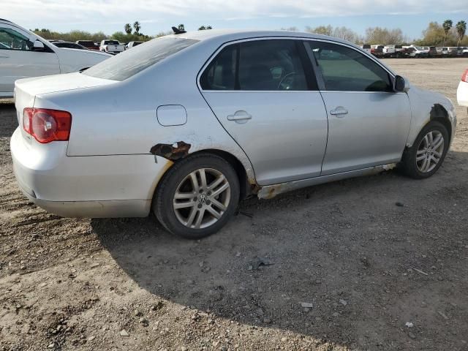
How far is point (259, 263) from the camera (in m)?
3.199
